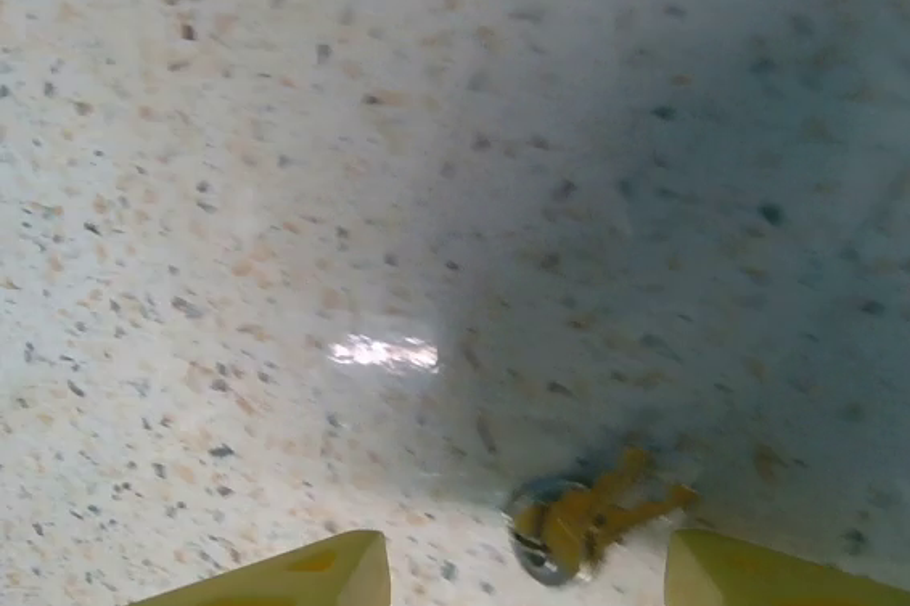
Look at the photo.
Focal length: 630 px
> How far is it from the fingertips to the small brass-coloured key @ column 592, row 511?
1.2 cm
